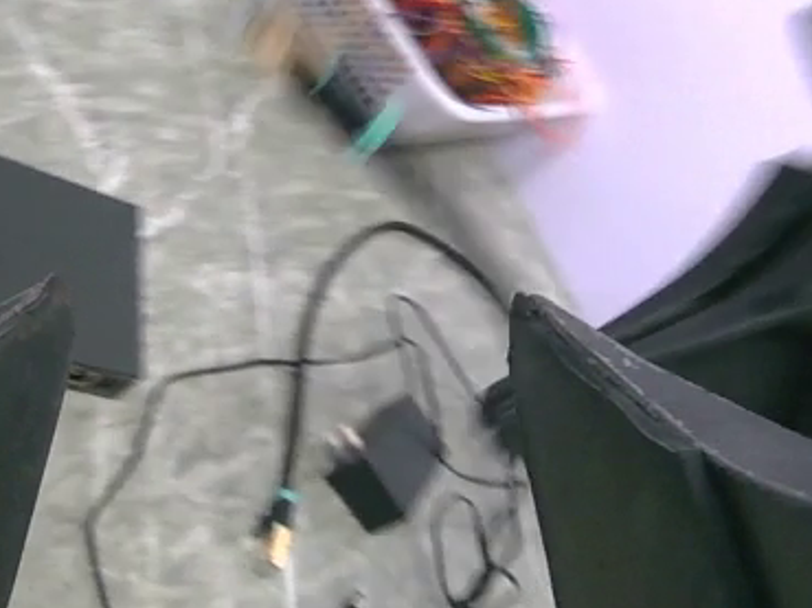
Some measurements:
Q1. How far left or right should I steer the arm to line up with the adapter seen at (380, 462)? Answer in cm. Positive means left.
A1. -3.7

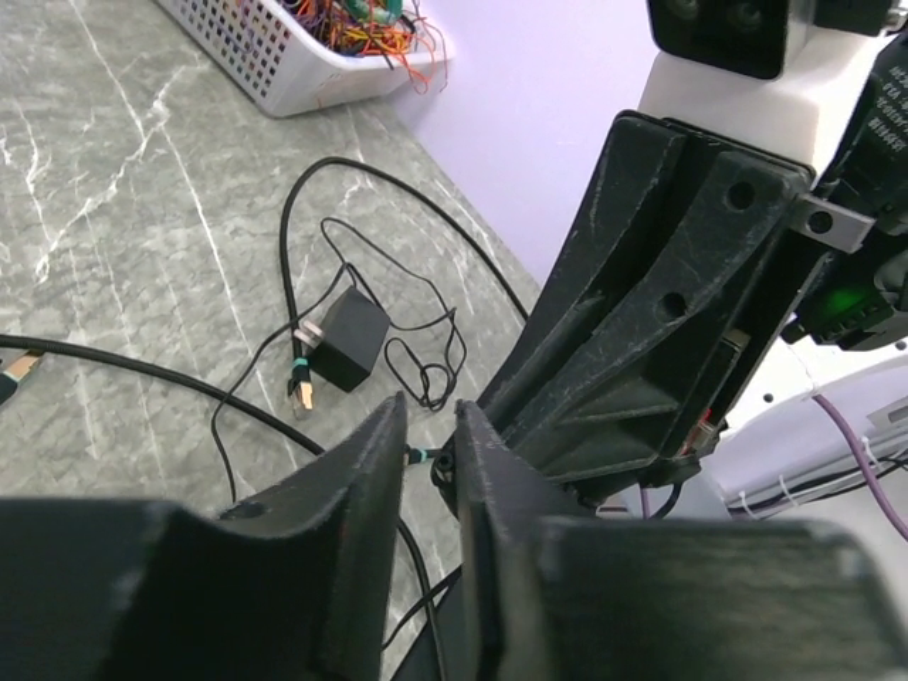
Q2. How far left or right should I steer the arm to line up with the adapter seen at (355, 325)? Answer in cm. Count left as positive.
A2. 6.9

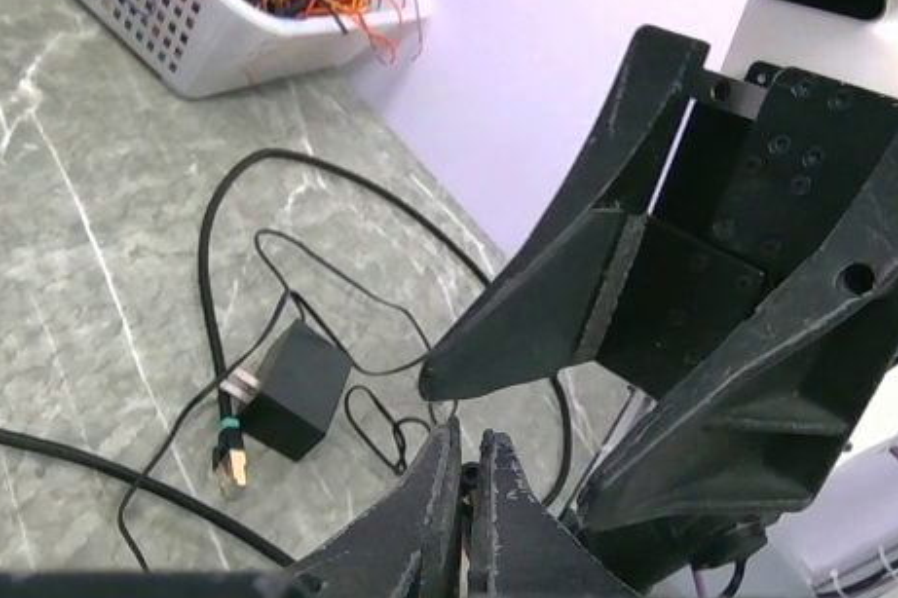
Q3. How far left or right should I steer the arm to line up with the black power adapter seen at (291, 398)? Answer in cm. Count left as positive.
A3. 11.3

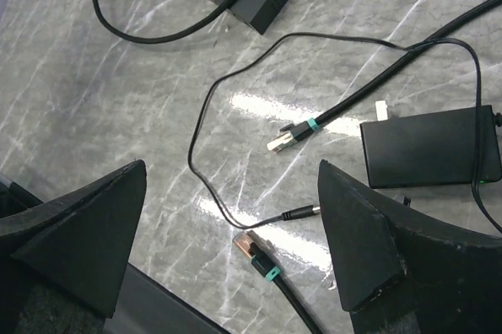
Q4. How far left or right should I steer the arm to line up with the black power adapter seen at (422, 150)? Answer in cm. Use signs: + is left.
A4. -11.5

